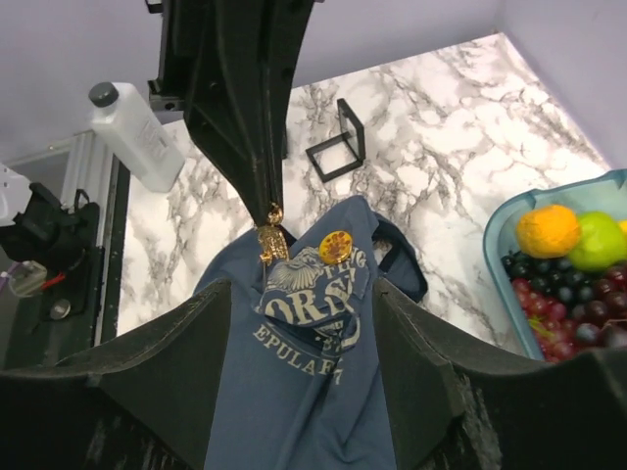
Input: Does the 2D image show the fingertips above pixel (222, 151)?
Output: No.
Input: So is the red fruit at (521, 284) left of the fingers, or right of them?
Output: In this image, the red fruit at (521, 284) sits on the gripper's right.
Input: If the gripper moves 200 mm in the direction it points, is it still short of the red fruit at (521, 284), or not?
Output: No
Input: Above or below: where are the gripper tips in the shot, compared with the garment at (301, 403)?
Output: In the shot, the gripper tips are above the garment at (301, 403).
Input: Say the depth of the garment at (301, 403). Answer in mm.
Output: Judging by eye, the garment is 433 mm from the camera.
